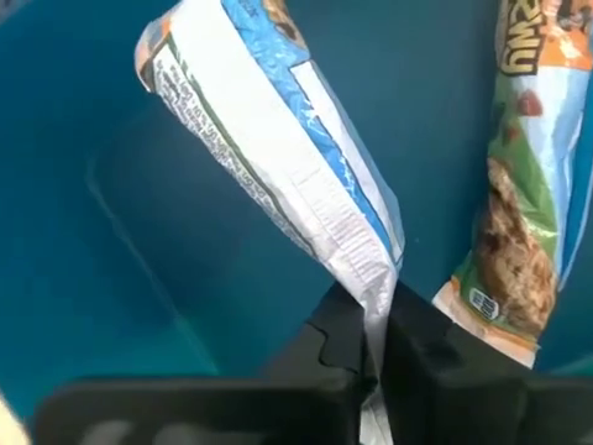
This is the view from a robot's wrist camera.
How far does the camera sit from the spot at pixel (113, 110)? Roughly 0.149 meters.
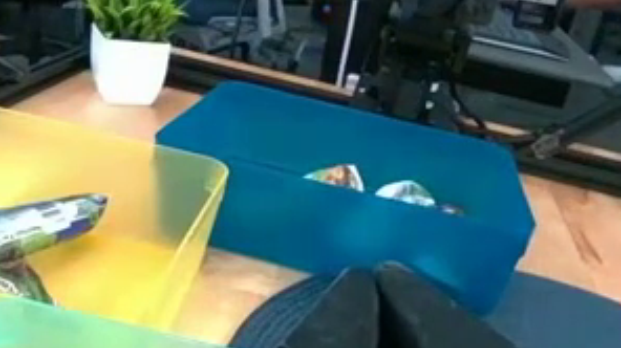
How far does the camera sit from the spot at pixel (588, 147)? Roughly 0.846 meters.
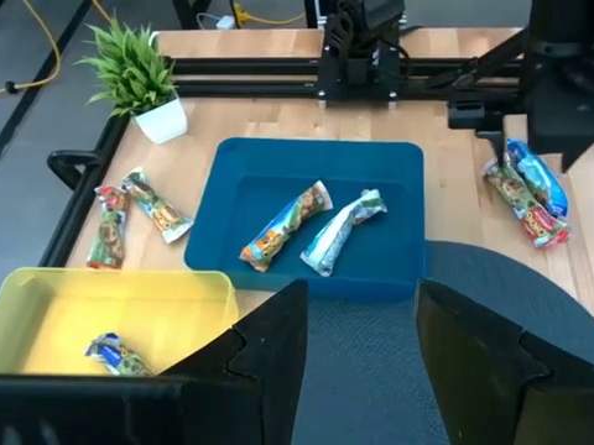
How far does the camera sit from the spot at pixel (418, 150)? Roughly 0.470 meters.
